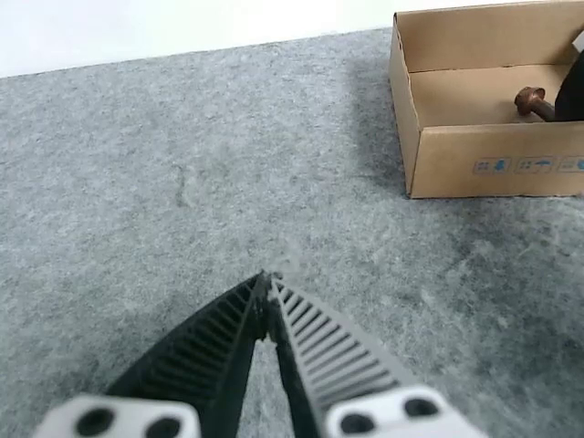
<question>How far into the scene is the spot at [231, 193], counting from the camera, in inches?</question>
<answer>10.9 in</answer>
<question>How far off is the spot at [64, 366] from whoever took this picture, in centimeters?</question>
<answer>20.9 cm</answer>
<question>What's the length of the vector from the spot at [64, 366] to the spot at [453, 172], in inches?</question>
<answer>9.1 in</answer>
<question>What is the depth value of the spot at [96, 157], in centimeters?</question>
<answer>32.5 cm</answer>
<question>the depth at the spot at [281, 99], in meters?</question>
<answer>0.347 m</answer>
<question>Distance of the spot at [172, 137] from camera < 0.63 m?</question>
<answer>Yes</answer>
